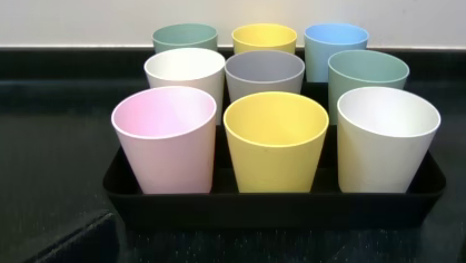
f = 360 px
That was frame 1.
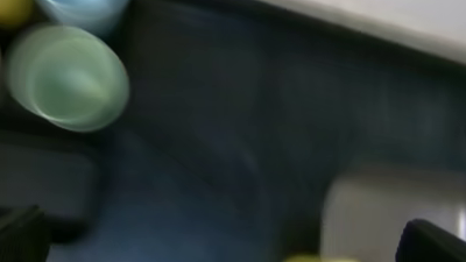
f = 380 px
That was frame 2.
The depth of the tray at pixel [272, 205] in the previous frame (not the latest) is 26.6 centimeters.
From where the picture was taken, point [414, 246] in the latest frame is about 9.6 centimeters away.
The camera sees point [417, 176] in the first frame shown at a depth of 29.4 centimeters.
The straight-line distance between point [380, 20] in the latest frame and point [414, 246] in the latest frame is 36.3 centimeters.
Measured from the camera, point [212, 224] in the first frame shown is 28.4 centimeters away.
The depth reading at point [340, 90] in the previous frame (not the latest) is 32.5 centimeters.
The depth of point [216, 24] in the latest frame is 42.4 centimeters.
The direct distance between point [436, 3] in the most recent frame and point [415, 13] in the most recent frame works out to 2.1 centimeters.
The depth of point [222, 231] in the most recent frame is 39.4 centimeters.
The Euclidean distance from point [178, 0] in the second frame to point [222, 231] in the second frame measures 24.9 centimeters.
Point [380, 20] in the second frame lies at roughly 40.8 centimeters from the camera.
